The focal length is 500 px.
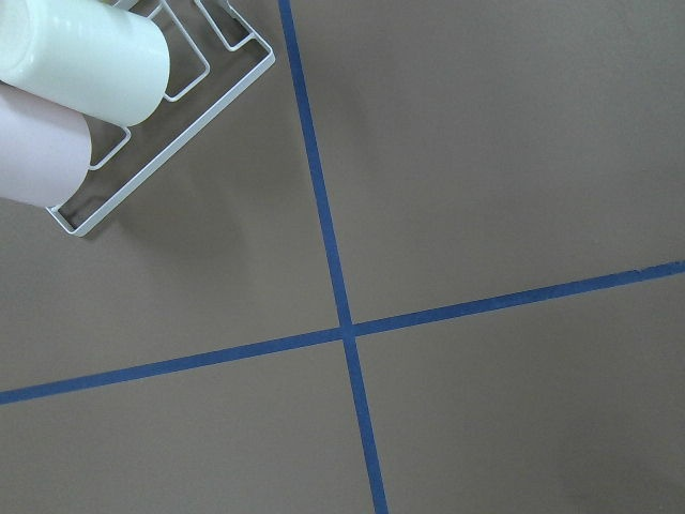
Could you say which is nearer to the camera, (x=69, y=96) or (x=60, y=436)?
(x=69, y=96)

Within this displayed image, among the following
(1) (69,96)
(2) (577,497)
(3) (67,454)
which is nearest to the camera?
(1) (69,96)

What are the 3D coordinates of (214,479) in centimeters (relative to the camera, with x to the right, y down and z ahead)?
(-10.1, 17.3, 39.2)

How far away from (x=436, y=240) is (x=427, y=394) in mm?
122

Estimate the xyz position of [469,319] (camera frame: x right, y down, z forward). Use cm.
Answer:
(10.0, 4.7, 39.4)

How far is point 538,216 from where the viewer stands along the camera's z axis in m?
0.40

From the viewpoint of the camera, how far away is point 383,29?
1.389 feet

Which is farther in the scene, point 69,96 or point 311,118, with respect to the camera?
point 311,118

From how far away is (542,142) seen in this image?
40.6cm

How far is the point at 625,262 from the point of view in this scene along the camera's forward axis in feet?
1.28

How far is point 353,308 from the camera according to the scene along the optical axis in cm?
40.0

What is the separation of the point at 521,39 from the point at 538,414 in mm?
306

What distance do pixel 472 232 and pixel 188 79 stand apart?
27.0 centimetres

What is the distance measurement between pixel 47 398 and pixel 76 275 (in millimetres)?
103

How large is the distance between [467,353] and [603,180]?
0.18 meters

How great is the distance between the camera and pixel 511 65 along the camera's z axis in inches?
16.30

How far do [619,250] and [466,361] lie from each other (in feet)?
0.49

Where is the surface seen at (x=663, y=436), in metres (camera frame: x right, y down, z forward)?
(0.243, 0.134, 0.376)

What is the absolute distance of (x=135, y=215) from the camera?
0.42 m

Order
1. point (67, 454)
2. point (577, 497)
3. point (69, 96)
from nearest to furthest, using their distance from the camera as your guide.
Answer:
point (69, 96) < point (577, 497) < point (67, 454)

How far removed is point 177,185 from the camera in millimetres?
418

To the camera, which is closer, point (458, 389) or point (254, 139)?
point (458, 389)

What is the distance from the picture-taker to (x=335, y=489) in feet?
1.27
